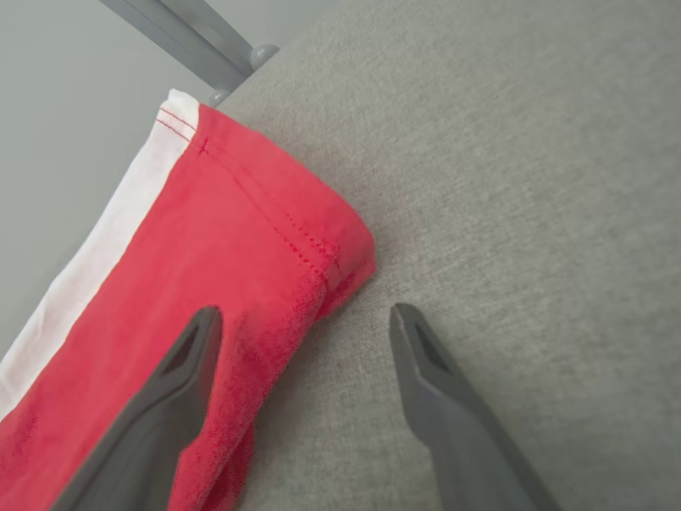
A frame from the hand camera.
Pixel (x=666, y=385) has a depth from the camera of 6.9 cm.
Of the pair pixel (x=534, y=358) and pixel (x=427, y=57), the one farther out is pixel (x=427, y=57).
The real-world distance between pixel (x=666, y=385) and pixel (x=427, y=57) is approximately 10.6 cm.
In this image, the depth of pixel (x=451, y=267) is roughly 10.0 cm.
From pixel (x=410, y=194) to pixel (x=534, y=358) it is 5.2 cm.
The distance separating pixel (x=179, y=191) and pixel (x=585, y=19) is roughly 14.1 cm.
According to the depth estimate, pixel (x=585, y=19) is 10.4 cm from the camera.
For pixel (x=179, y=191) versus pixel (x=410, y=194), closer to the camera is pixel (x=410, y=194).
